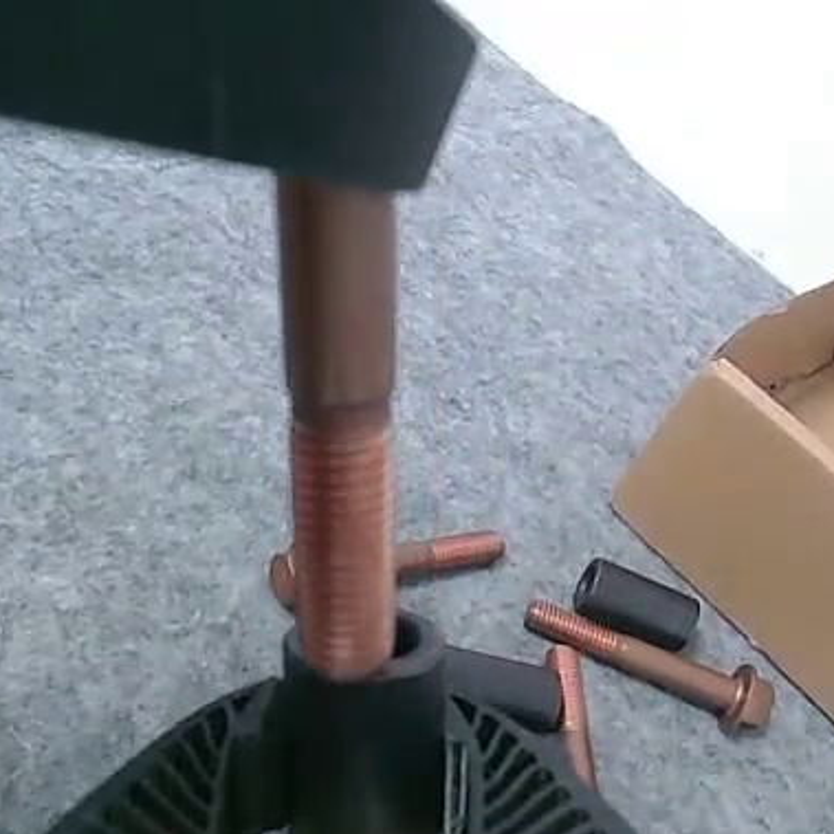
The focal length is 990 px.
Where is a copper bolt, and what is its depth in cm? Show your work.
Position in the image: (740, 698)
Edge pixels: (559, 605), (769, 715)
Apparent span = √((769 − 559)² + (715 − 605)²) = 237 px
True span ≈ 6.8 cm
Distance from the camera = focal length × true span ÷ apparent span = 990 × 6.8 ÷ 237 = 28.4 cm
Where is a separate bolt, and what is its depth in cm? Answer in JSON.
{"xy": [441, 555], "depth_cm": 29.0}
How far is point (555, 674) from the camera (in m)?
0.27
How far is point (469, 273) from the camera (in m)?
0.40
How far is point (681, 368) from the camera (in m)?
0.41
